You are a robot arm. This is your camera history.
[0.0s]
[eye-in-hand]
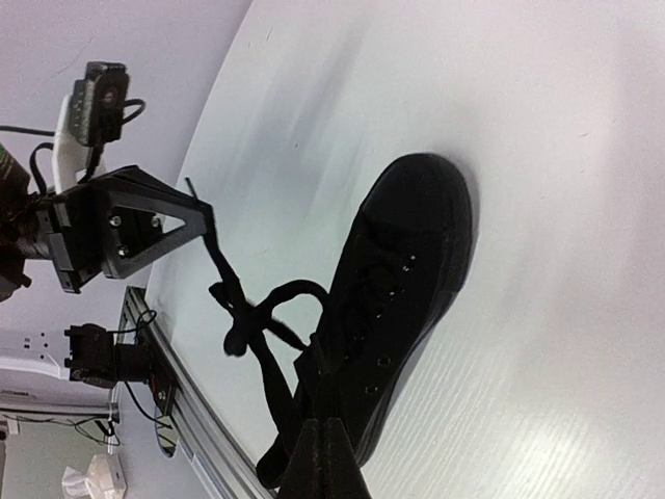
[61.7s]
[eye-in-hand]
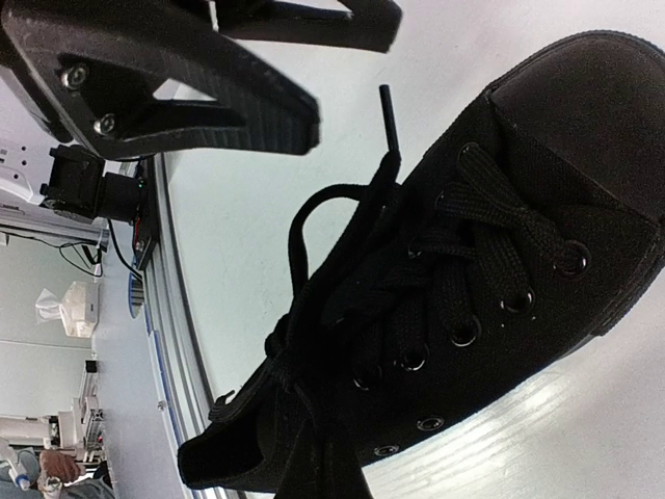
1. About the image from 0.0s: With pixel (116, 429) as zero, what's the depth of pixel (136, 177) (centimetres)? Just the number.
-45.5
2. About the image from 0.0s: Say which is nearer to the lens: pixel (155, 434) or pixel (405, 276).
pixel (405, 276)
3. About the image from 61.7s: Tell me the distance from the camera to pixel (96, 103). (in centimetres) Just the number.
7.9
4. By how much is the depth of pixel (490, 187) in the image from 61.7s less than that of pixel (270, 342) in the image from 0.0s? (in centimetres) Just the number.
24.8
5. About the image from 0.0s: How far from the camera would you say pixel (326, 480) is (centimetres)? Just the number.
6.5
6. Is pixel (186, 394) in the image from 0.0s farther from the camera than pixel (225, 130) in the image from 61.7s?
yes
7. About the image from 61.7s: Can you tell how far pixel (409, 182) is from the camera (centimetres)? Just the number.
12.7
